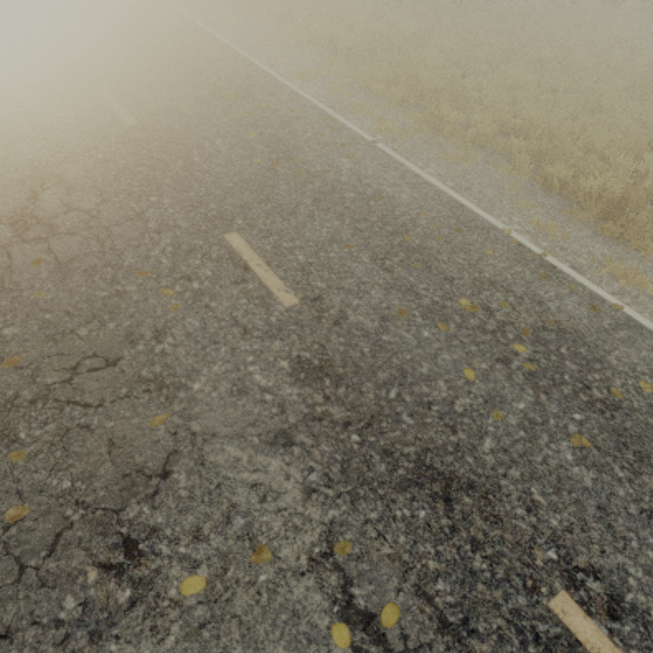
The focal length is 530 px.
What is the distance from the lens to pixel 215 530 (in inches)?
153

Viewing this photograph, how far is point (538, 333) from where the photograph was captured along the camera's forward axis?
18.6 feet

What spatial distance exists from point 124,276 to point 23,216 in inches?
69.2

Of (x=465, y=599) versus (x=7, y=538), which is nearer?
(x=465, y=599)

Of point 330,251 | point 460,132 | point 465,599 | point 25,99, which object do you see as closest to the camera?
point 465,599

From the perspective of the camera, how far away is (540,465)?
4.39 meters

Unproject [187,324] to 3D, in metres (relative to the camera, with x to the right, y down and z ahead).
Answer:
(-1.35, -0.04, 5.35)

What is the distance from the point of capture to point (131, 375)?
4861 mm

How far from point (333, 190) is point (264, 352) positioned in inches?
134

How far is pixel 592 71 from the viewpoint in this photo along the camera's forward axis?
1420cm

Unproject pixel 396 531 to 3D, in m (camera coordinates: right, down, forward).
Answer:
(0.53, 1.48, 3.92)

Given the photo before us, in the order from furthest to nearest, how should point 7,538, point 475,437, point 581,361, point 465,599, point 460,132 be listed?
point 460,132 → point 581,361 → point 475,437 → point 7,538 → point 465,599

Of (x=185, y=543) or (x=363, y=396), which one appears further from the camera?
(x=363, y=396)

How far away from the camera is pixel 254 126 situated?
29.6ft

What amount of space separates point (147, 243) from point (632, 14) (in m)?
27.1

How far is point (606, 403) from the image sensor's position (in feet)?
16.3

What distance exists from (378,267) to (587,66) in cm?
1313

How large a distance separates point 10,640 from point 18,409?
69.5 inches

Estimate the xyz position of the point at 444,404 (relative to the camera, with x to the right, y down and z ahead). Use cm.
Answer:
(109, 70, 480)

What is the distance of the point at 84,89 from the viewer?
940cm

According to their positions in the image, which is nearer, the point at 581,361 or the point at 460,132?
the point at 581,361

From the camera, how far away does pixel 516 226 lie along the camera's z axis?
7.72 m

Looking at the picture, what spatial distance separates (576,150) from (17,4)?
13.4 metres
